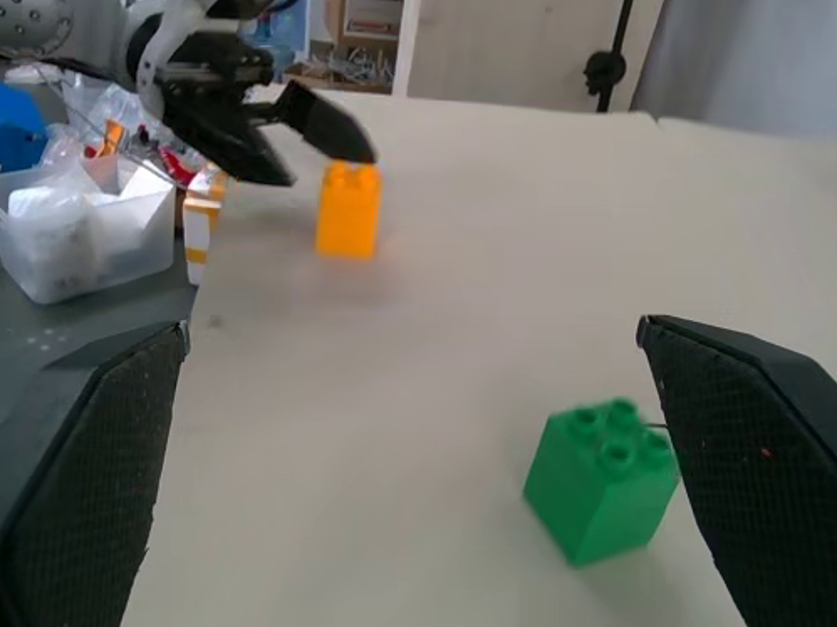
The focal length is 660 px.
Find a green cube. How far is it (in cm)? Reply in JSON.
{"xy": [599, 480], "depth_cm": 20.4}
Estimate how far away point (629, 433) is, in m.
0.22
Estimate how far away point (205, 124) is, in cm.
34.3
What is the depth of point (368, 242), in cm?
36.8
